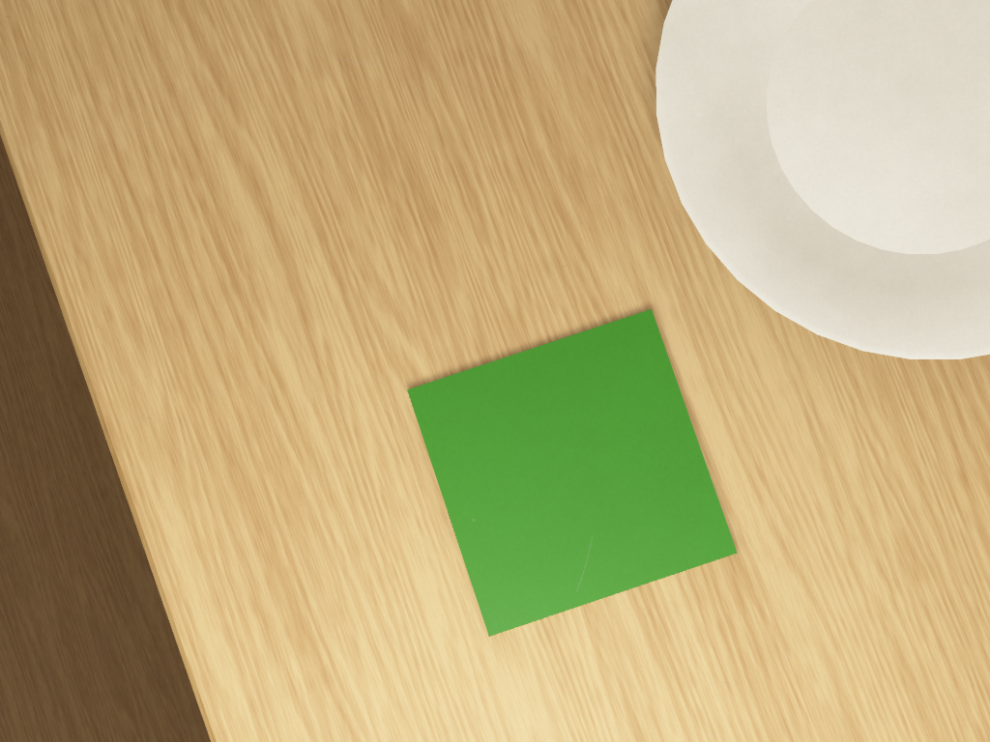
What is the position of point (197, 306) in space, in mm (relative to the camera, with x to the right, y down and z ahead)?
(-109, -24, 828)

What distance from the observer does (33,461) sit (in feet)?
4.836

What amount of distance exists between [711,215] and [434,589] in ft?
0.550

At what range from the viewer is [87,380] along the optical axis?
82.5 cm

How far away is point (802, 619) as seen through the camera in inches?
31.84

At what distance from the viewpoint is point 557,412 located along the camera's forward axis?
2.684 feet

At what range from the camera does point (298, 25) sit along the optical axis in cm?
84.4

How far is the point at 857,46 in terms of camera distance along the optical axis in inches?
32.97

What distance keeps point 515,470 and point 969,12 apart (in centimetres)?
24.1

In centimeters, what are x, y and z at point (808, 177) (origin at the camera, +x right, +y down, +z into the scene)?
(11.6, -7.2, 83.0)

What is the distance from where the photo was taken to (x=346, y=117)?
2.750 ft

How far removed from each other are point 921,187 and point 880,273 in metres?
0.037

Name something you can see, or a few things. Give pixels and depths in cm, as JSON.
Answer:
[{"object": "tile", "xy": [570, 472], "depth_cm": 81.5}]

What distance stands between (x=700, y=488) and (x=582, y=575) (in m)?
0.053

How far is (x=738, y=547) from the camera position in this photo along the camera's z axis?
813 millimetres
